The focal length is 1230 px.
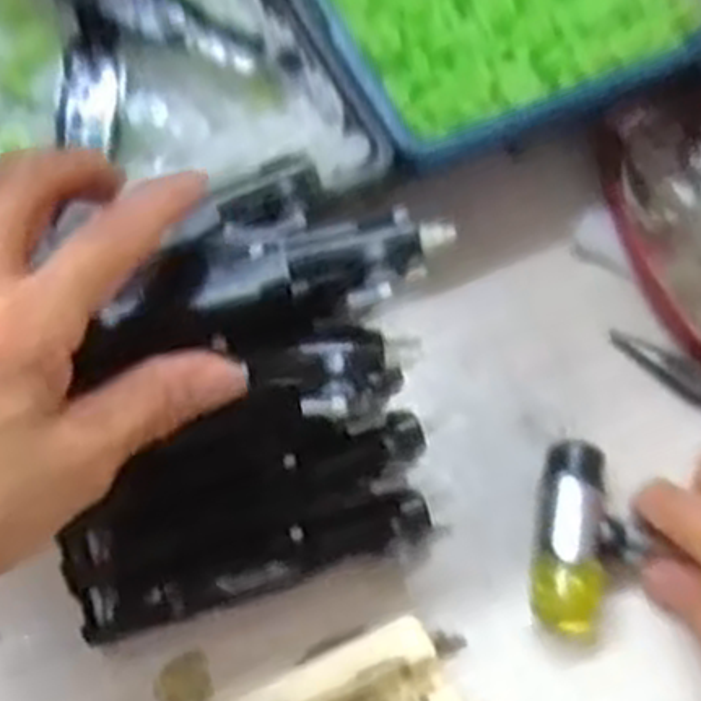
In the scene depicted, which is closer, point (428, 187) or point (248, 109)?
point (248, 109)

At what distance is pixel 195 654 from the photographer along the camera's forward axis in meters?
0.410

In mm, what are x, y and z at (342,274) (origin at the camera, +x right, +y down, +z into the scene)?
(-2, -22, 357)

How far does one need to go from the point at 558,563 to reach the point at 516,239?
5.69 inches

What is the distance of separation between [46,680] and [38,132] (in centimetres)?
19.9

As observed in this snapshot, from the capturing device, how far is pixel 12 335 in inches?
11.69

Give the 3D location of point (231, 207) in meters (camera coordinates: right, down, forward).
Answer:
(-0.040, -0.048, 0.419)

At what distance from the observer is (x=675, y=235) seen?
1.653ft

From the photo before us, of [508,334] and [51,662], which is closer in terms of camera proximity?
[51,662]

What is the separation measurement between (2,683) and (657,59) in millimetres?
331

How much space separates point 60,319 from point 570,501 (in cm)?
19.9

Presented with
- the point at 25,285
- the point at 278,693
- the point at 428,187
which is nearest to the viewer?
the point at 25,285

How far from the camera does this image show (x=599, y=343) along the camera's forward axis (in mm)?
482

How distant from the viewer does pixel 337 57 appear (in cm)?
47.2

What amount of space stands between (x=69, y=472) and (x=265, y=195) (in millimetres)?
151

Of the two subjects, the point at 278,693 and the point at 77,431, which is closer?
the point at 77,431

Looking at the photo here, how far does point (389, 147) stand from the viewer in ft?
1.526

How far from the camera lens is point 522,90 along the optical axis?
1.581 ft

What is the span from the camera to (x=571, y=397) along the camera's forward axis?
1.541ft

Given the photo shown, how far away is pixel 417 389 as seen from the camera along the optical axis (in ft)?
1.543

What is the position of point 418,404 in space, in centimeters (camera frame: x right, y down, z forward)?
(2.6, 2.1, 46.7)

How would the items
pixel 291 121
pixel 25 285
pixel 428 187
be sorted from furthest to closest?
pixel 428 187, pixel 291 121, pixel 25 285
